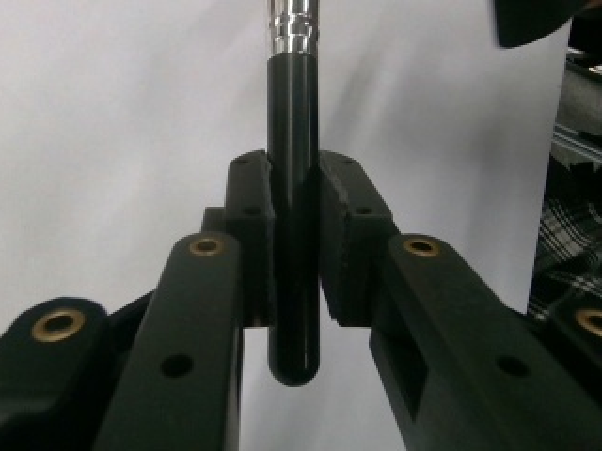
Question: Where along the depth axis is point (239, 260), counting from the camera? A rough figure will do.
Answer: 8 cm

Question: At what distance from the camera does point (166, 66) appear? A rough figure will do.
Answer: 23 cm

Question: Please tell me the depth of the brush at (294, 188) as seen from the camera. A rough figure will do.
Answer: 10 cm

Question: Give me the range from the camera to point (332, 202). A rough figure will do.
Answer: 10 cm

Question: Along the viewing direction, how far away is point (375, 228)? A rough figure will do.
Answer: 9 cm

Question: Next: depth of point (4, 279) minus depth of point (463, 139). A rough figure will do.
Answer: -9 cm

